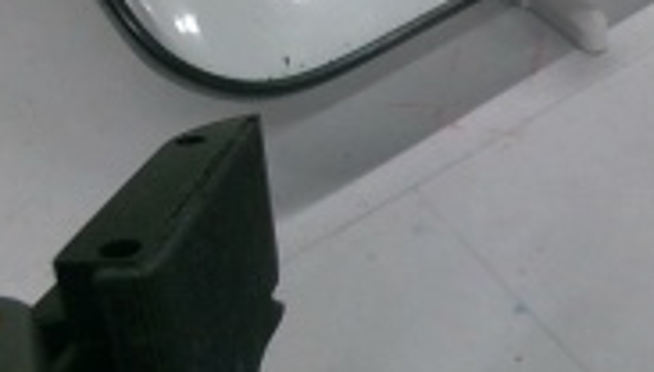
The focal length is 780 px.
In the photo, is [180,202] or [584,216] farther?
[584,216]

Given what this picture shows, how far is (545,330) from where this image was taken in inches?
6.53

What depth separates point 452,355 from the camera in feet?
0.542

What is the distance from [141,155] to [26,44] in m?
0.058

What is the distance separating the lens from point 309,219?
19.3 centimetres

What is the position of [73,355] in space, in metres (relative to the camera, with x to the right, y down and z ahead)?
(-0.024, 0.017, 0.081)

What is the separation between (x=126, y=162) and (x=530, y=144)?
0.339 feet

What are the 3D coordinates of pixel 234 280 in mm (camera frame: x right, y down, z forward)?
(-11, 12, 97)

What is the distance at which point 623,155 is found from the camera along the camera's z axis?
0.639ft

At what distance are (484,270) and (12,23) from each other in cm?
15.9

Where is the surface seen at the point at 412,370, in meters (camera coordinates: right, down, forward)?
(0.018, 0.039, 0.164)

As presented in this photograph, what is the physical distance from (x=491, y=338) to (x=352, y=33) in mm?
76

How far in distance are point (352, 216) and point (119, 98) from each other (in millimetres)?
76

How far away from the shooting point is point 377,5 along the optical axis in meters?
0.186

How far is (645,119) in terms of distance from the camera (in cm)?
20.2

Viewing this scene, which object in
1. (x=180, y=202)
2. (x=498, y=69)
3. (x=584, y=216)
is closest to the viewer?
(x=180, y=202)

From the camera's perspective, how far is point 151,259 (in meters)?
0.079

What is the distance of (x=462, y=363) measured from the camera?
16.4 cm

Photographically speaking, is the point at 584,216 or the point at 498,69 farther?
the point at 498,69

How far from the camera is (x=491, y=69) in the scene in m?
0.220

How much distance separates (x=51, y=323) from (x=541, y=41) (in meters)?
0.177

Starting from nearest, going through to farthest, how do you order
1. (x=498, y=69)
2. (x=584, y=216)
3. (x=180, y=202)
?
1. (x=180, y=202)
2. (x=584, y=216)
3. (x=498, y=69)
